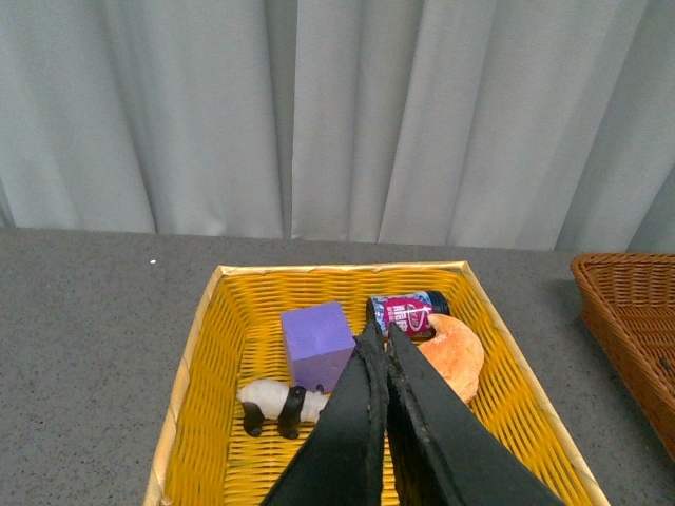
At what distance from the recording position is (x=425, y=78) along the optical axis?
0.460 m

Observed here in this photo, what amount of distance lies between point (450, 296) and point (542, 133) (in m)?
0.239

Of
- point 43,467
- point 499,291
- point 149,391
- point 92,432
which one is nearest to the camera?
point 43,467

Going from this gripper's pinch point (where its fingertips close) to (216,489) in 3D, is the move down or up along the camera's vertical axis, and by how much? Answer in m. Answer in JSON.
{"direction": "down", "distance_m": 0.152}

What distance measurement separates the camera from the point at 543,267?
58.8 centimetres

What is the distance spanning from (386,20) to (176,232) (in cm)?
39.7

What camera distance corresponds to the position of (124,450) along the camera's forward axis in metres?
0.346

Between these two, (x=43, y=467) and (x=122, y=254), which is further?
(x=122, y=254)

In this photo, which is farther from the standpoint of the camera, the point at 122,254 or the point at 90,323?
the point at 122,254

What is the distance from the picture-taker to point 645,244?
0.622 metres

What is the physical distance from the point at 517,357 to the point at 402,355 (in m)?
0.320

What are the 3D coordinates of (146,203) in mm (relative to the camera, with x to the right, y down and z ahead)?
(-264, -77, 581)

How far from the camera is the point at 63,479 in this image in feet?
1.067

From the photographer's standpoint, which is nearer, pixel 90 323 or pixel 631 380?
pixel 631 380

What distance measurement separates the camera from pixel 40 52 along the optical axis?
1.506 ft

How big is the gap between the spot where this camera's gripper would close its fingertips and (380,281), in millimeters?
368

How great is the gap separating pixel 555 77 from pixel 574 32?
0.047 m

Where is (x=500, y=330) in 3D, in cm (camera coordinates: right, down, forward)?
(15.3, 6.6, 39.2)

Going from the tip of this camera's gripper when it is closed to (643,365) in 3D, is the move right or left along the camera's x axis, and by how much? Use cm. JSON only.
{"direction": "right", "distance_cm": 25.8}

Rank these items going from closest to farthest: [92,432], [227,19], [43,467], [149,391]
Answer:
[43,467], [92,432], [149,391], [227,19]

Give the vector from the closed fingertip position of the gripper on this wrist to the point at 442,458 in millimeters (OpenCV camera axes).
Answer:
(5, 11, -41)

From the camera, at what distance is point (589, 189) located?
1.923 ft

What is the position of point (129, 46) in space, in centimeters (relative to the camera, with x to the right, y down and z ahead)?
(-23.8, -24.4, 47.9)

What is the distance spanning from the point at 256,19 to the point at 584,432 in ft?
1.707

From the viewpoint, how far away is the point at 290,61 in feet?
1.576

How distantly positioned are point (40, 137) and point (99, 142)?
0.239 feet

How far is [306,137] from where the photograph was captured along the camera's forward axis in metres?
0.496
